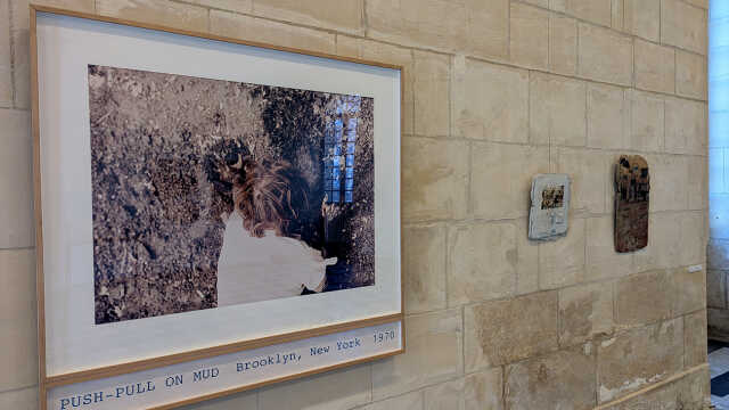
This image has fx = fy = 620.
(1) What's the length of the vector from the limestone block seen at (270, 32) to the small wall-mounted artwork seen at (631, 203)?
Solution: About 2.03 metres.
(2) What's the length of the vector from the spot at pixel (603, 35) to the photograph print seen at (224, 193)?
Solution: About 2.07 metres.
(3) What's the length of the vector from the spot at pixel (246, 56) to the spot at pixel (194, 347)?
Solution: About 0.84 metres.
(4) Does the spot at pixel (246, 56) or the small wall-mounted artwork seen at (631, 203) sit farther from the camera?
Solution: The small wall-mounted artwork seen at (631, 203).
(5) I'd like to know which is nearer the camera: the spot at pixel (194, 347) or the spot at pixel (412, 228).
Solution: The spot at pixel (194, 347).
(6) Quick one: depth of the limestone block seen at (270, 32)?
Solution: About 1.86 metres.
